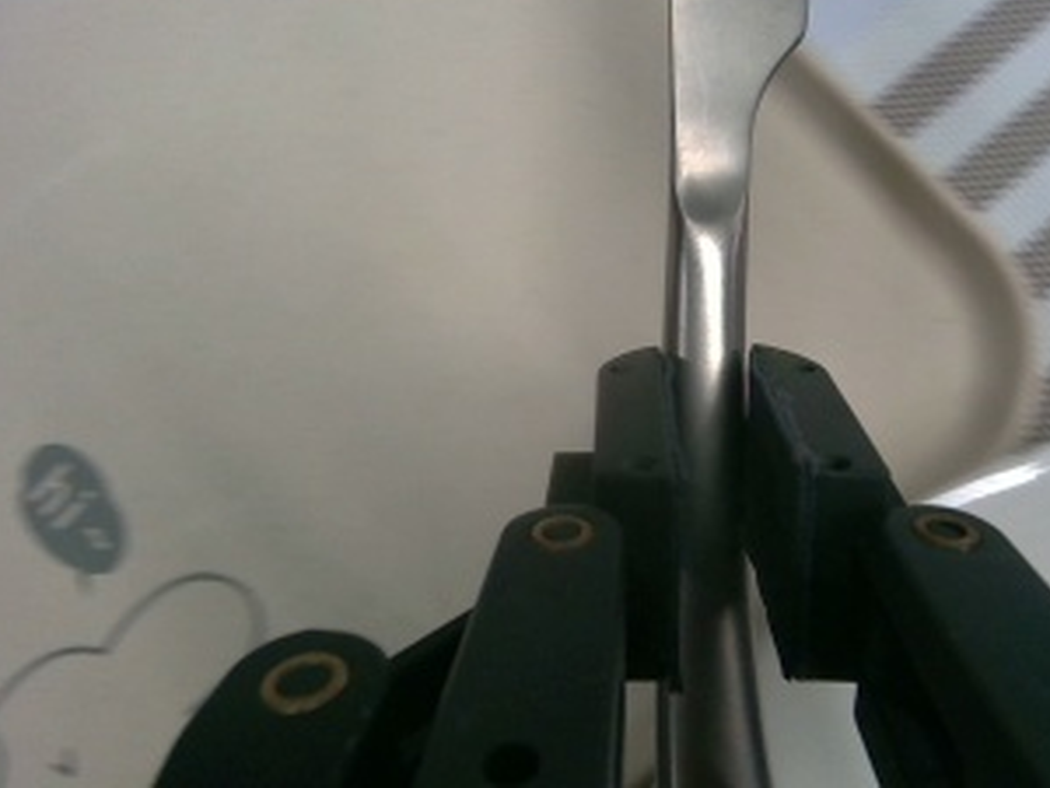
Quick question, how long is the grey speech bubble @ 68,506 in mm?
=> It measures roughly 31 mm.
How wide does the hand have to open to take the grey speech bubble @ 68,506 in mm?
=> Close to 18 mm.
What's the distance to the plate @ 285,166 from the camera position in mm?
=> It's roughly 171 mm from the lens.
